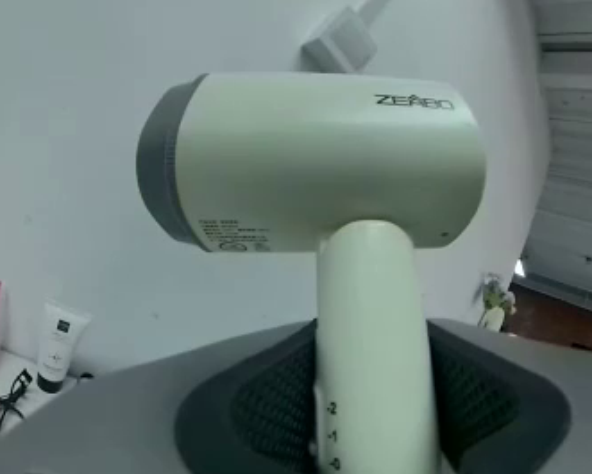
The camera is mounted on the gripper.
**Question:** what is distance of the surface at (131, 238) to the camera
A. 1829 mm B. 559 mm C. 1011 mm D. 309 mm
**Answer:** D. 309 mm

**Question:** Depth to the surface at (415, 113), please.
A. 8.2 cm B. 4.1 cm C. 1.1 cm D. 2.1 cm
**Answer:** A. 8.2 cm

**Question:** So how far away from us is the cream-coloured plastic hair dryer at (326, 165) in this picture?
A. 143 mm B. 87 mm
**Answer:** B. 87 mm

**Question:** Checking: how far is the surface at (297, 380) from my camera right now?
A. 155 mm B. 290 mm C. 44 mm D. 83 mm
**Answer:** D. 83 mm

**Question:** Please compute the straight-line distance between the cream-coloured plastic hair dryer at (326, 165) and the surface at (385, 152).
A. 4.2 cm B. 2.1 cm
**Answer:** B. 2.1 cm

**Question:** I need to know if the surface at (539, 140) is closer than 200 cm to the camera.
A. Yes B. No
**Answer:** A. Yes

